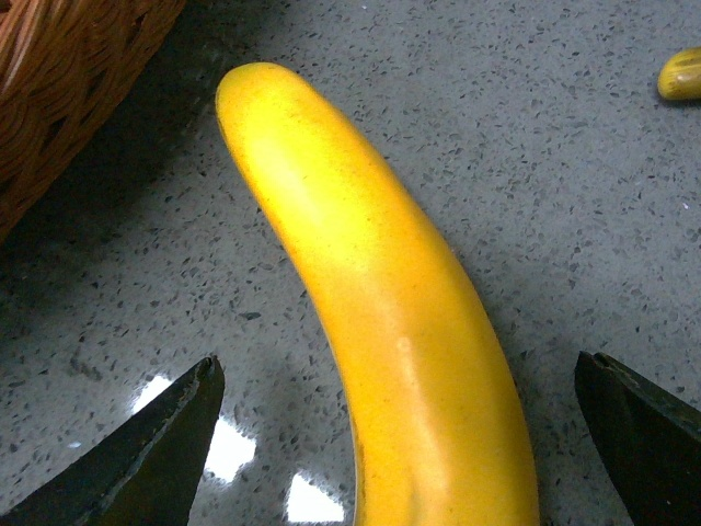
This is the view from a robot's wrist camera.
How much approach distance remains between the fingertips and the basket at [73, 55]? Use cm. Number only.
5.5
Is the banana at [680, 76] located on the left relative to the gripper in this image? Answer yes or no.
No.
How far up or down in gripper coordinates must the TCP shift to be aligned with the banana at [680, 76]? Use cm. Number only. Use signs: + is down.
-5.3
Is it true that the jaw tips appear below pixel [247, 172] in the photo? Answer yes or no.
Yes.
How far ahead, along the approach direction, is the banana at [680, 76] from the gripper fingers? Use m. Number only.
0.082
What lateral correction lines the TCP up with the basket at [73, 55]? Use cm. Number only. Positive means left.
+8.4
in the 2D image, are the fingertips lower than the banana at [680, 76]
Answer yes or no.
Yes.
